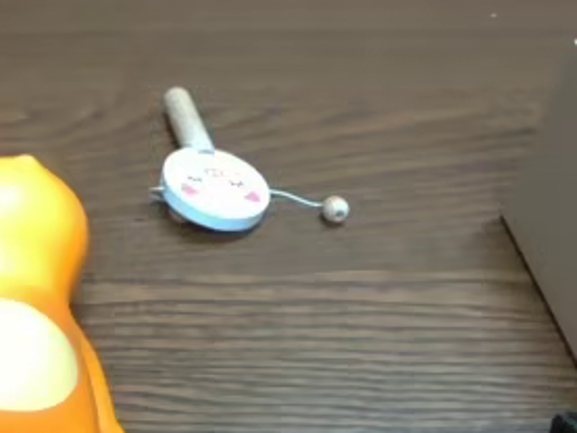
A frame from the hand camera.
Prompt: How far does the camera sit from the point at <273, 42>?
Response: 42.3 cm

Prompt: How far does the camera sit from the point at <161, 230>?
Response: 29.8 cm

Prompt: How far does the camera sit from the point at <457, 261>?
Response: 30.1 cm

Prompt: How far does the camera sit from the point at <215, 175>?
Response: 30.1 cm

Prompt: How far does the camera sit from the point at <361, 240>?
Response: 30.5 cm

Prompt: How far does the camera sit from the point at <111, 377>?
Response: 24.2 cm

